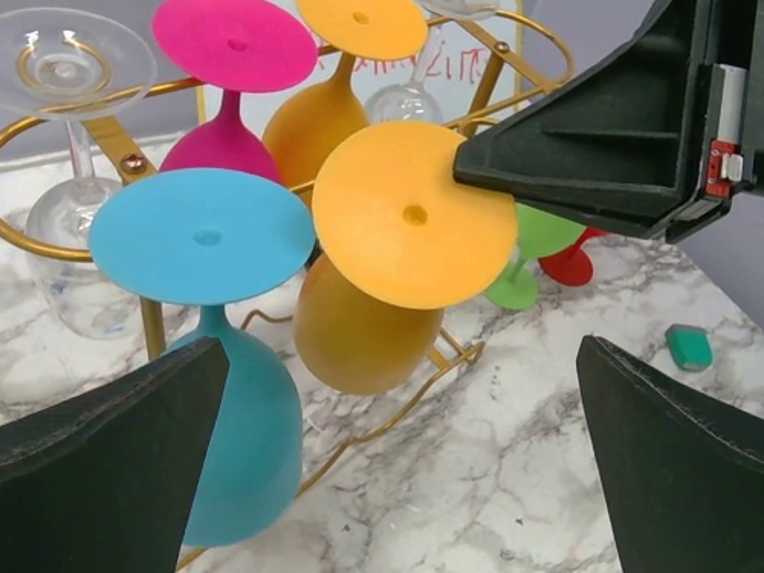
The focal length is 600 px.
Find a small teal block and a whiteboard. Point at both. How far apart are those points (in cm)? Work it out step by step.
Small teal block: at (689, 346), depth ≈ 69.5 cm
Whiteboard: at (456, 69), depth ≈ 65.1 cm
Difference across the image ≈ 41.2 cm
Depth difference = 69.5 − 65.1 = 4.4 cm
Straight-line distance = √(difference across the image² + depth difference²) = √(41.2² + 4.4²) = 41.4 cm
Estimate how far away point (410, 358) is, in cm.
30.3
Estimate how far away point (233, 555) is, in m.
0.454
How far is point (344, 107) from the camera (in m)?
0.381
